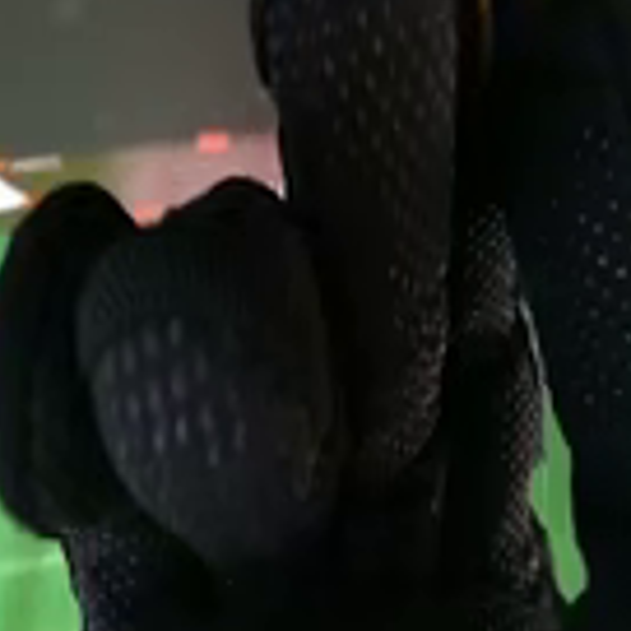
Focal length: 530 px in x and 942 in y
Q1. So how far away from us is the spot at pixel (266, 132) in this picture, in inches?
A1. About 11.0in.

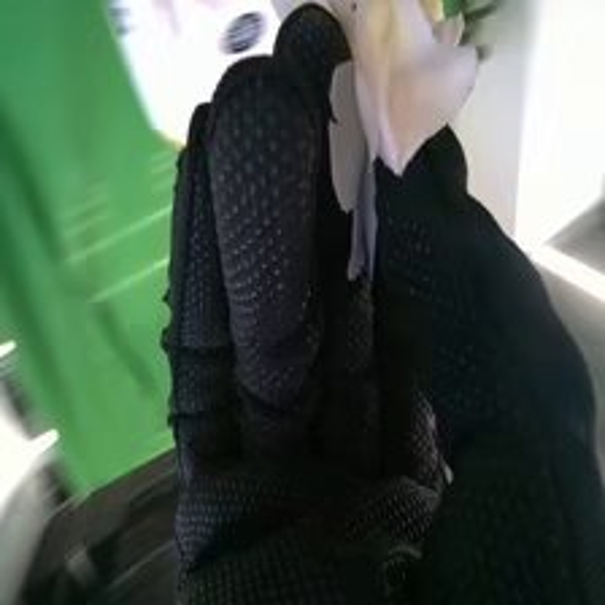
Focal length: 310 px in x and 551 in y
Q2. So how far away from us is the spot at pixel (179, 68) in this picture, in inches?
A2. About 26.6in.

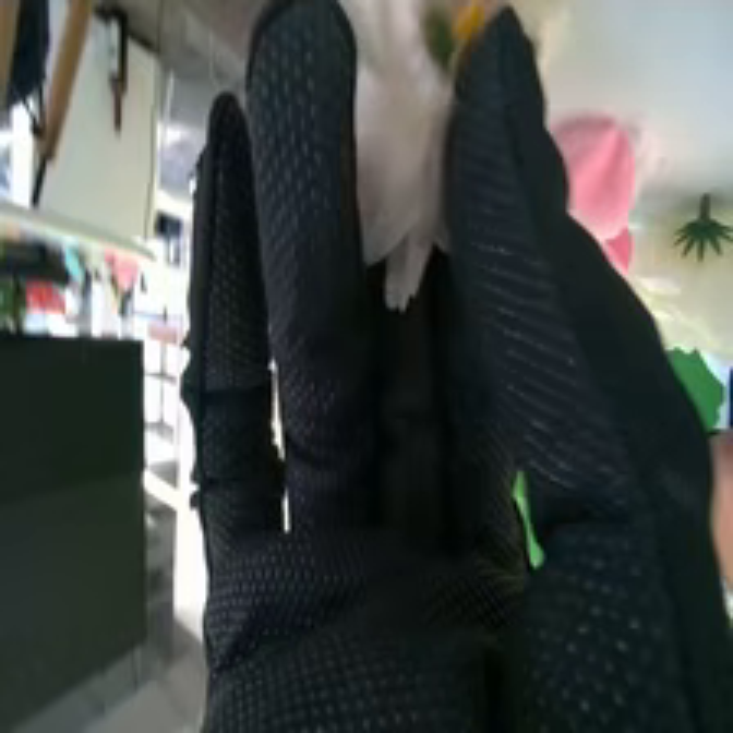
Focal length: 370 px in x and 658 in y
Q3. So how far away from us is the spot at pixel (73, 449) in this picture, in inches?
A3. About 25.2in.

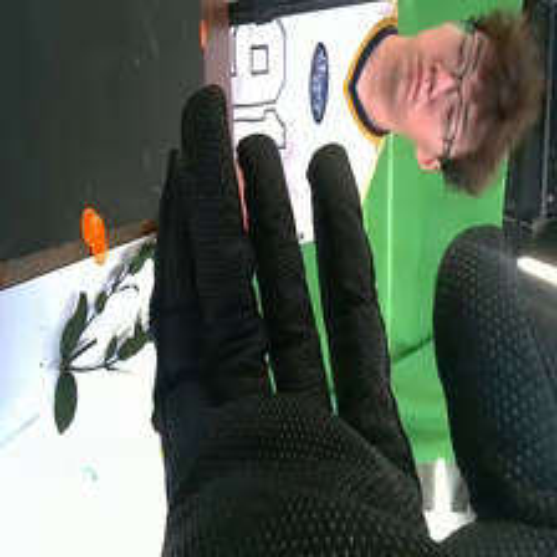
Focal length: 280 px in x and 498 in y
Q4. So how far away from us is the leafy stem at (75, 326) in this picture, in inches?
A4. About 6.2in.

